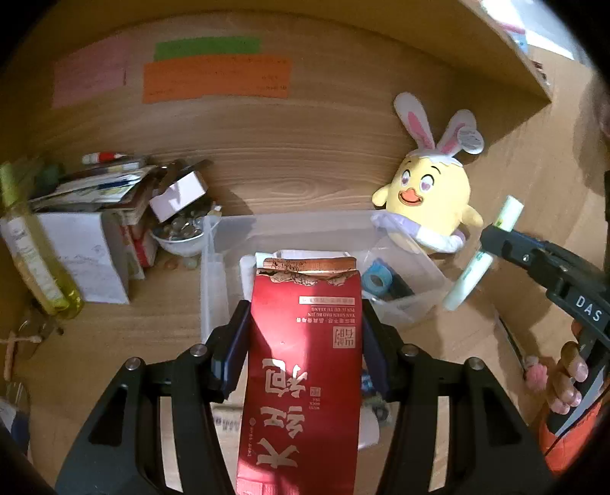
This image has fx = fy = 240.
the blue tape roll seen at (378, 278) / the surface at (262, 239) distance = 0.159 meters
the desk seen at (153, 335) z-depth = 0.211 meters
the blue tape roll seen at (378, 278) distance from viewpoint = 0.286 meters
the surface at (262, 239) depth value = 0.307 meters
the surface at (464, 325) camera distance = 0.275 meters
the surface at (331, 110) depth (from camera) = 0.318 meters
